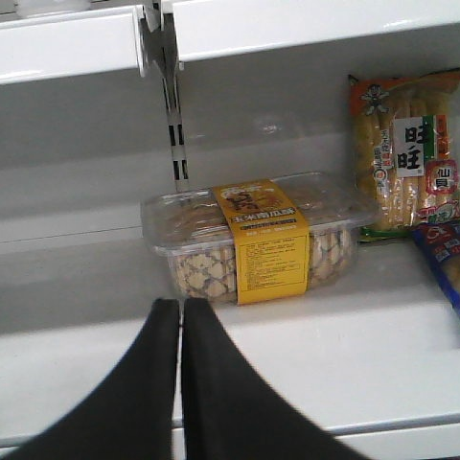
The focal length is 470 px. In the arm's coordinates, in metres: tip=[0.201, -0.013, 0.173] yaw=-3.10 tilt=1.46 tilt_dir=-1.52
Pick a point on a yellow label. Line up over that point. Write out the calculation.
Yellow label: at (254, 241)
Spot straight below the gripper: below the image
Gap right in the image ≈ 0.053 m
Gap up in the image ≈ 0.299 m
Image right, in the arm's axes = (cos(yaw), sin(yaw)) = (cos(-3.10), sin(-3.10)) = (-0.999, -0.042)
Image up, in the arm's axes = (-sin(yaw), cos(yaw)) = (0.042, -0.999)
Move = gap right × image right + gap up × image up = 0.053 × (-0.999, -0.042) + 0.299 × (0.042, -0.999) = (-0.040, -0.301) m
Target = tip + move = (0.201, -0.013) + (-0.040, -0.301) = (0.161, -0.314) m
Distance to move = √((-0.040)² + (-0.301)²) = 0.304 m
Lined up before the move (within 0.02 m)? 0.304 ≥ 0.02, so no
